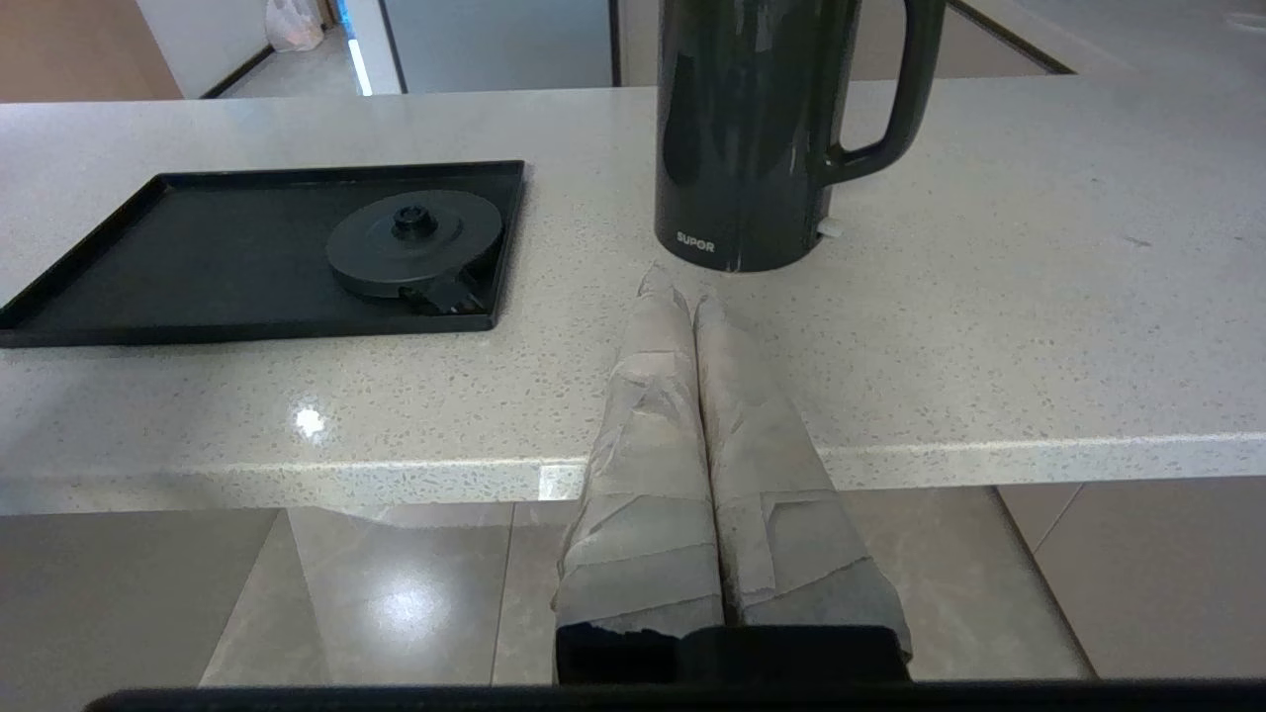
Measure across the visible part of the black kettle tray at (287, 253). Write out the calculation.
Physical size ≈ 33.6 cm
Edges: (56, 262), (510, 246)
Apparent size = √((510 - 56)² + (262 - 246)²) = 454 px
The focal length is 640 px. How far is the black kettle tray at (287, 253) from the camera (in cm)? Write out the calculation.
Distance = focal length · physical size / apparent size = 640 · 33.6 / 454 = 47.4 cm
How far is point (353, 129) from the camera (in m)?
0.664
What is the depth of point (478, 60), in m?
1.648
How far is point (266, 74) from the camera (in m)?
3.448
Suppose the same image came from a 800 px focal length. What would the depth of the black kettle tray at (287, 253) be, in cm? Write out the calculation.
Distance = focal length · physical size / apparent size = 800 · 33.6 / 454 = 59.2 cm
